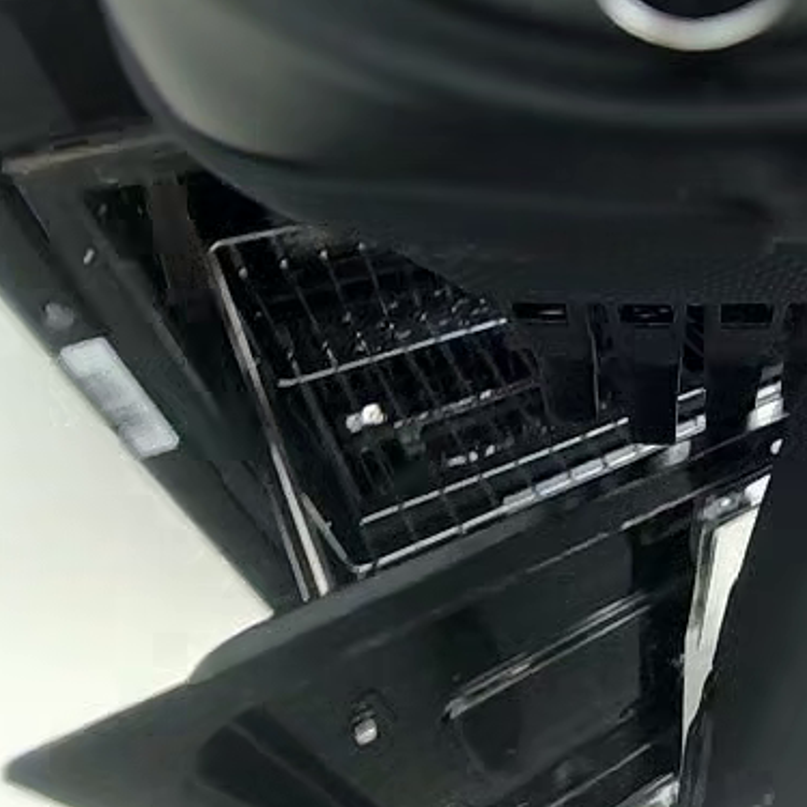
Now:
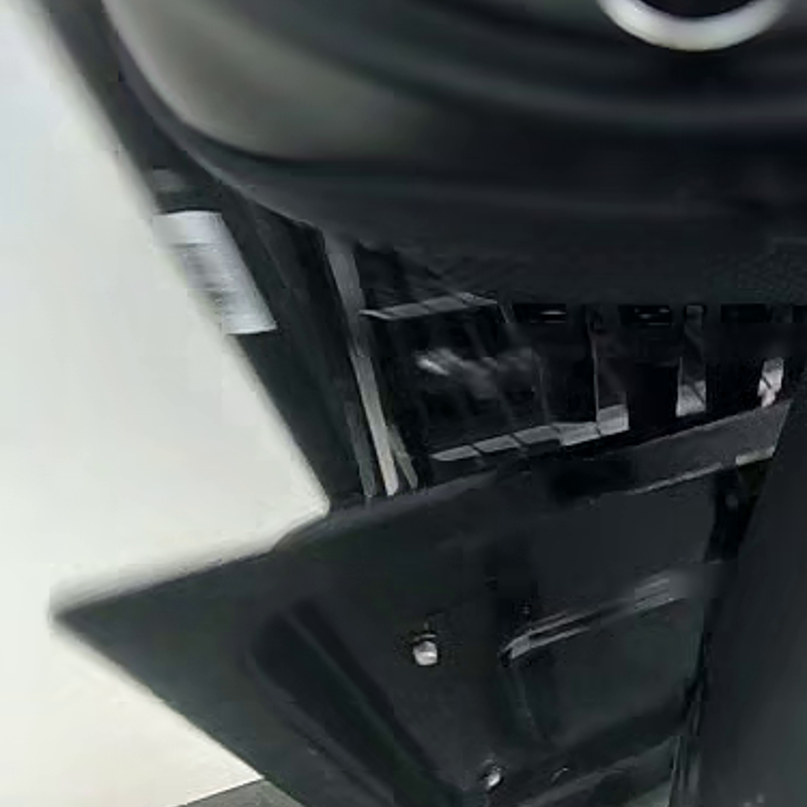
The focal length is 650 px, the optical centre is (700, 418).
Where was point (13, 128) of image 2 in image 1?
out of view
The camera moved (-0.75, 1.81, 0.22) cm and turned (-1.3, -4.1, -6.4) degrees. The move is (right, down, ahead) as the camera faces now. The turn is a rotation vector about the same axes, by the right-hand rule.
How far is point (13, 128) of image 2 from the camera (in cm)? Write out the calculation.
Match in image 1: out of view, so can't triangulate
Estimated depth ≈ 22.9 cm
